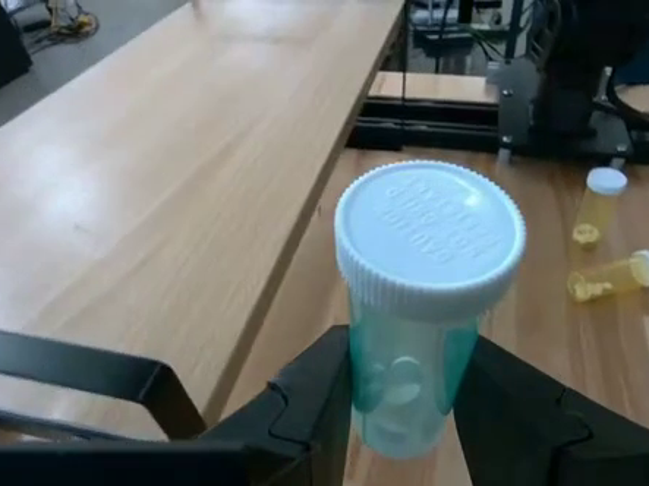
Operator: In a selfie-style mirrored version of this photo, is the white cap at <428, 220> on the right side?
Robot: no
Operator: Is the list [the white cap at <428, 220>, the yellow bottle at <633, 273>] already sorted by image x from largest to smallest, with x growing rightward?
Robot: no
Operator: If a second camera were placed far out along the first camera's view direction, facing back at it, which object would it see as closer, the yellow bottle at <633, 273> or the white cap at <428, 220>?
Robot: the yellow bottle
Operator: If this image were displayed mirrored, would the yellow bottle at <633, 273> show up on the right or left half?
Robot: left
